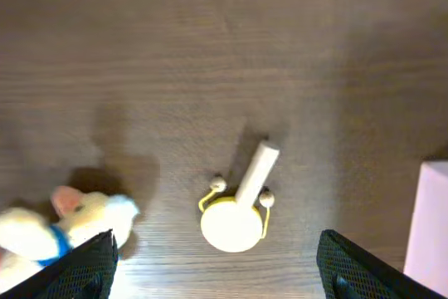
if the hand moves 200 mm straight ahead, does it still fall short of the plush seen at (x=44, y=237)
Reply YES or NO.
NO
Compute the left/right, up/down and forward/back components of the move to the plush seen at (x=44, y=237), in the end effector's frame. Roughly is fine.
Left 120 mm, down 62 mm and forward 68 mm
